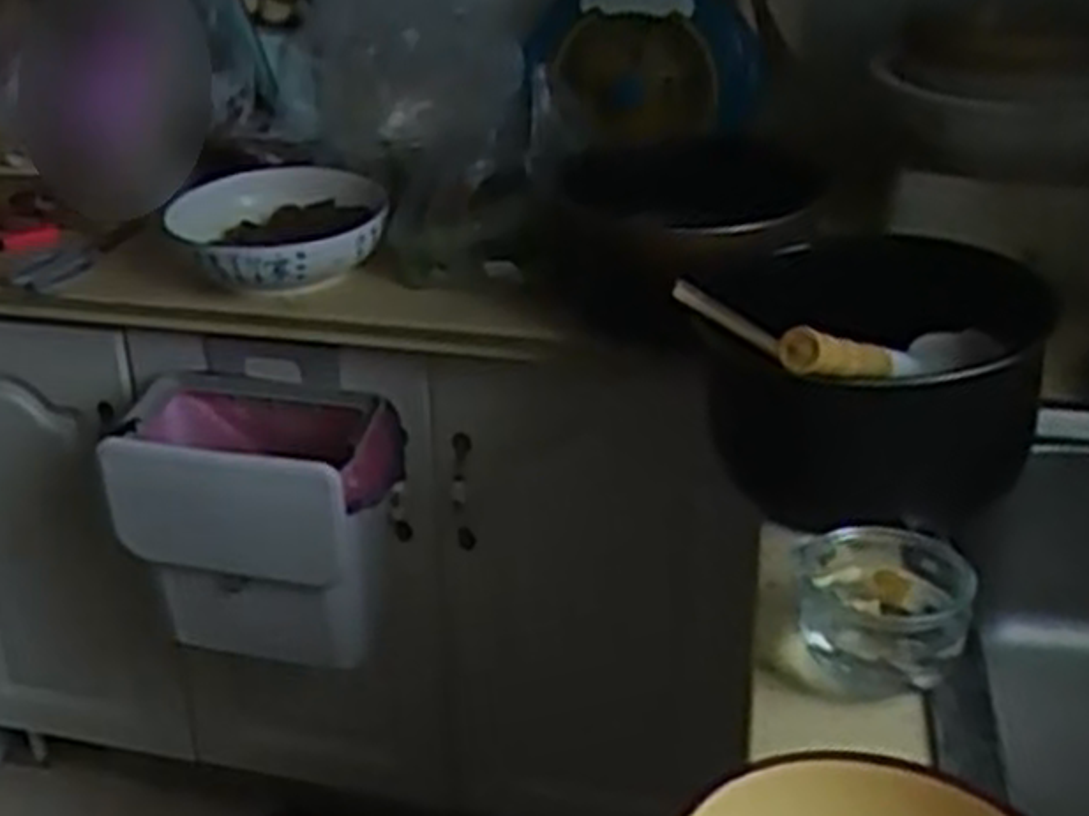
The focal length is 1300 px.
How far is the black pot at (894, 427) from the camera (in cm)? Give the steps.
Endpoints: (697, 317), (1058, 317)
Actual span ≈ 25.3 cm
Apparent span = 1058 − 697 = 361 px
Distance from the camera = focal length × actual span / apparent span = 1300 × 25.3 / 361 = 91.1 cm
